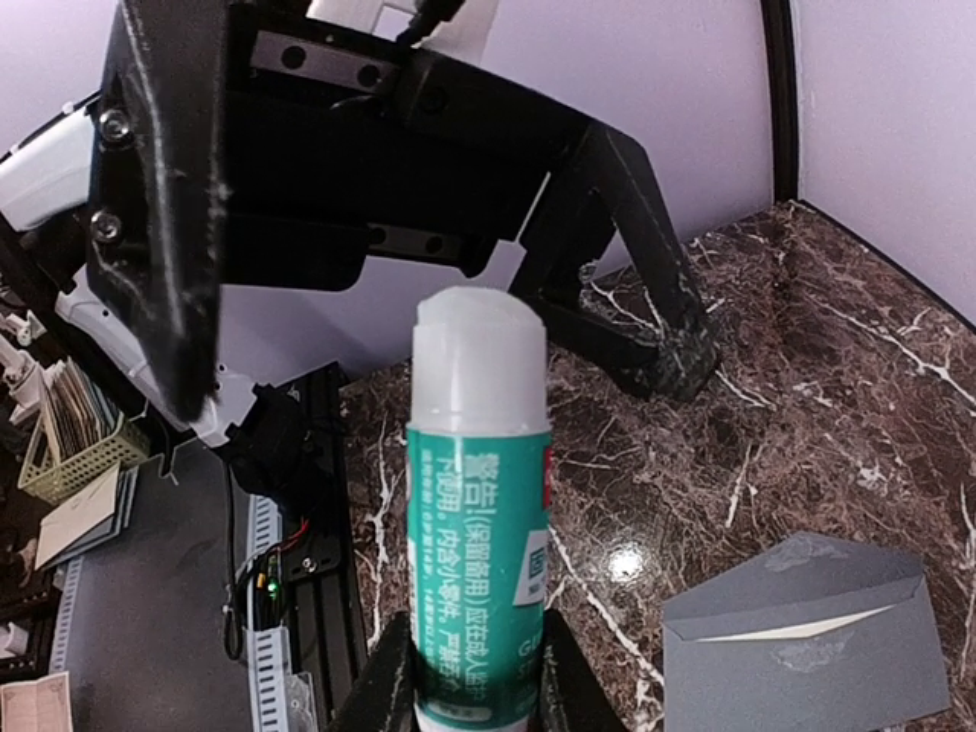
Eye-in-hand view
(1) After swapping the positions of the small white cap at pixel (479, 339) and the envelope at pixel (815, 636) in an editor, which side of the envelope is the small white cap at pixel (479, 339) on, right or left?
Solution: Right.
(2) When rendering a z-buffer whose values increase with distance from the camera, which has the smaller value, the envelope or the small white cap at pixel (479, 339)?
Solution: The small white cap.
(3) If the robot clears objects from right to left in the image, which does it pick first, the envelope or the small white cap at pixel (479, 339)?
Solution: The envelope.
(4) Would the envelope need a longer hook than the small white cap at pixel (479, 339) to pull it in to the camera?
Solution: Yes.
